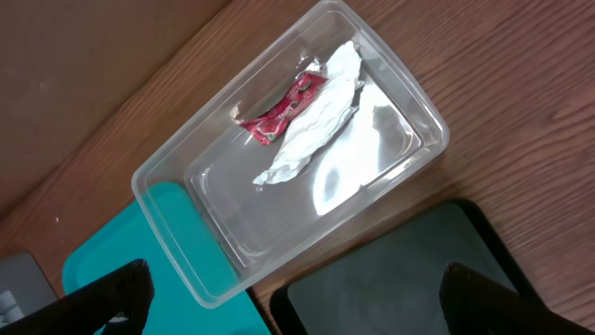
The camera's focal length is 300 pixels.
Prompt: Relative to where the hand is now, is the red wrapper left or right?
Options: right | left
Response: left

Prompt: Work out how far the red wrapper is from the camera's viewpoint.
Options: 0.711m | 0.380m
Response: 0.380m

